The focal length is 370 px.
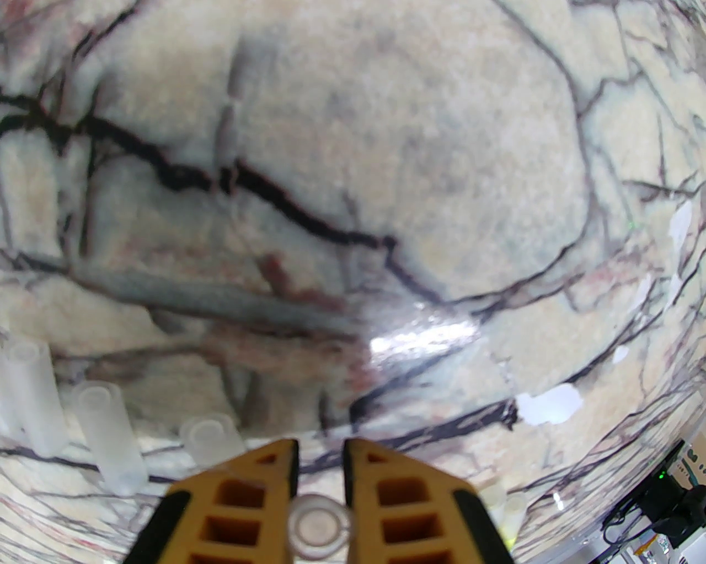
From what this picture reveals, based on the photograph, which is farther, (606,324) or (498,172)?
(606,324)

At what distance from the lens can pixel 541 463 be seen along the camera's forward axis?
5.28 inches

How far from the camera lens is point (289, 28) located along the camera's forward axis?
6.5cm

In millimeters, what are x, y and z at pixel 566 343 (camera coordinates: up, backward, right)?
(-26, -108, 89)

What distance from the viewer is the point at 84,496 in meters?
0.099

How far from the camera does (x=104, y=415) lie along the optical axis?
82 millimetres

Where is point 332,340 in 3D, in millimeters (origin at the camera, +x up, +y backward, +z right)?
(-17, -90, 3)

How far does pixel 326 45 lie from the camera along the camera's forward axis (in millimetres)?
68

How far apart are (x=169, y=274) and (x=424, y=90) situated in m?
0.072

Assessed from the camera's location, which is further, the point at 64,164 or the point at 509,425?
the point at 509,425

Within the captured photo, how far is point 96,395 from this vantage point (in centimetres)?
8.0

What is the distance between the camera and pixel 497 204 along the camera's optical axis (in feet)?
0.281

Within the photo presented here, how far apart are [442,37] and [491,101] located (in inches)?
0.79

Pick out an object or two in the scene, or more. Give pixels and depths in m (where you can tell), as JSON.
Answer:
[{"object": "marble table", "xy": [387, 137], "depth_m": 0.076}, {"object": "clear cap", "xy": [321, 527]}]

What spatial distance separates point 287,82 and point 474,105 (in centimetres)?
4.5

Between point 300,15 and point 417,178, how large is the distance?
46 millimetres

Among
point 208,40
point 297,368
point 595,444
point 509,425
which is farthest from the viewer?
point 595,444

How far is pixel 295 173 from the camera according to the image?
76 millimetres
